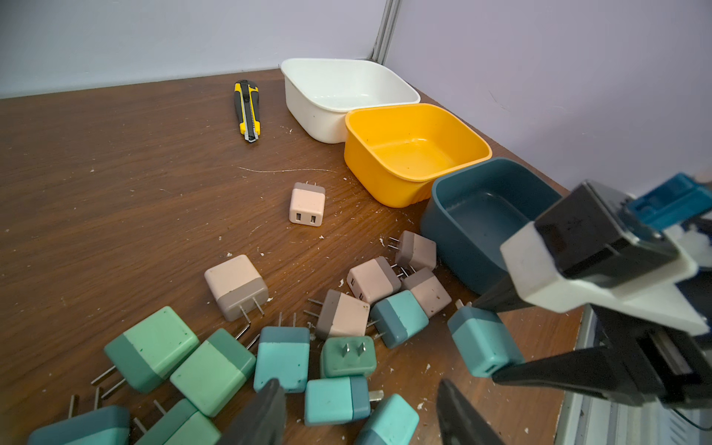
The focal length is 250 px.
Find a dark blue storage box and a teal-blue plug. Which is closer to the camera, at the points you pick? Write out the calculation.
Dark blue storage box: at (488, 198), depth ≈ 45.4 cm
Teal-blue plug: at (485, 343), depth ≈ 18.5 cm
Depths: 18.5 < 45.4
Closer: teal-blue plug
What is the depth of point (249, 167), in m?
0.355
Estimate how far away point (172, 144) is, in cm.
34.6
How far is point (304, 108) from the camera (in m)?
0.403
